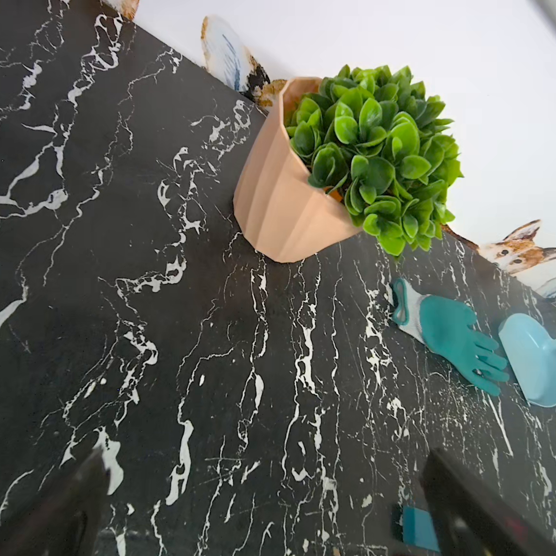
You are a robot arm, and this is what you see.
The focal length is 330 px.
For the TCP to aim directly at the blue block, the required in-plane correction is 14.3cm to the right and 25.3cm down.
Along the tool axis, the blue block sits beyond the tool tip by 11.1cm.
